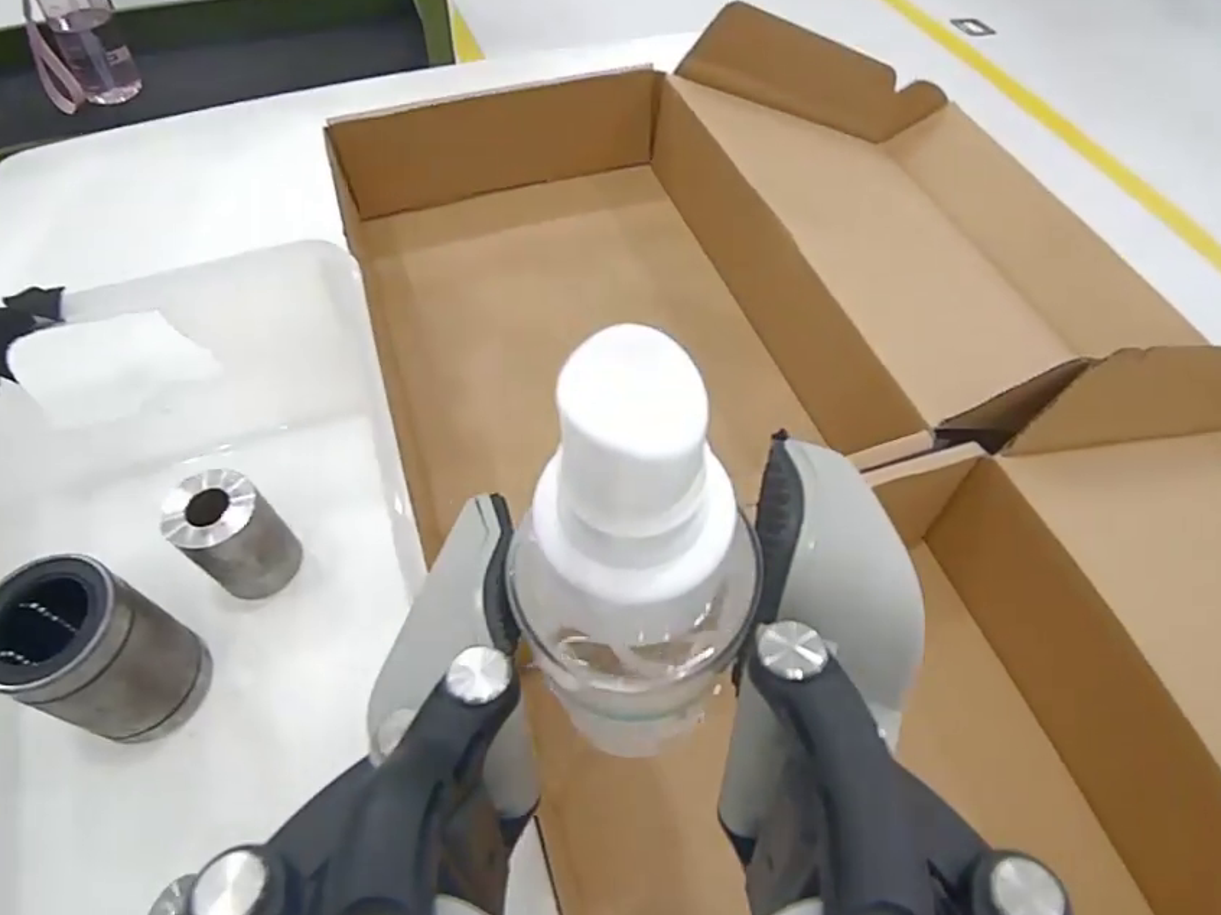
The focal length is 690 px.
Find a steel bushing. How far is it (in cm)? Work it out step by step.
Location: (227, 530)
Edges: (176, 482), (291, 581)
Size in the image = sqrt((291 - 176)^2 + (581 - 482)^2) = 152 px
Physical size ≈ 6.1 cm
Distance = focal length * physical size / size in the image = 690 * 6.1 / 152 = 27.7 cm
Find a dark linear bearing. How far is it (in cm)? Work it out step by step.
Location: (82, 653)
Edges: (61, 720), (122, 580)
Size in the image = sqrt((122 - 61)^2 + (720 - 580)^2) = 153 px
Physical size ≈ 5.4 cm
Distance = focal length * physical size / size in the image = 690 * 5.4 / 153 = 24.4 cm
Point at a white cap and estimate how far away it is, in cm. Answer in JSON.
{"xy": [632, 394], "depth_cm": 7.5}
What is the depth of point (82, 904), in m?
0.243
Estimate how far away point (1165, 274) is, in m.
1.471
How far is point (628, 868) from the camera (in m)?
0.254
